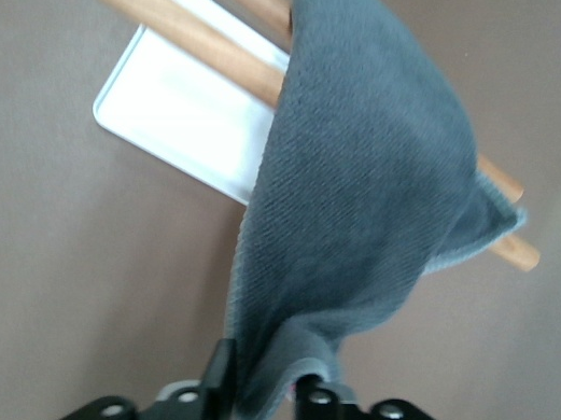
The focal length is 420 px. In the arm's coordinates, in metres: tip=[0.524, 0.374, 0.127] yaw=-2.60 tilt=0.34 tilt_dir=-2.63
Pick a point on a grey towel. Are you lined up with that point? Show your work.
Grey towel: at (370, 197)
Going straight down, the gripper lands at: (212, 280)
Offset right in the picture ≈ 0.041 m
Offset up in the picture ≈ 0.065 m
Picture right, in the arm's axes = (cos(yaw), sin(yaw)) = (cos(-2.60), sin(-2.60)) = (-0.857, -0.516)
Picture up, in the arm's axes = (-sin(yaw), cos(yaw)) = (0.516, -0.857)
Move = offset right × picture right + offset up × picture up = 0.041 × (-0.857, -0.516) + 0.065 × (0.516, -0.857) = (-0.002, -0.077) m
Target = tip + move = (0.524, 0.374) + (-0.002, -0.077) = (0.522, 0.297) m
Length of the move = √((-0.002)² + (-0.077)²) = 0.077 m
Lined up (within 0.02 m)? 0.077 ≥ 0.02, so no
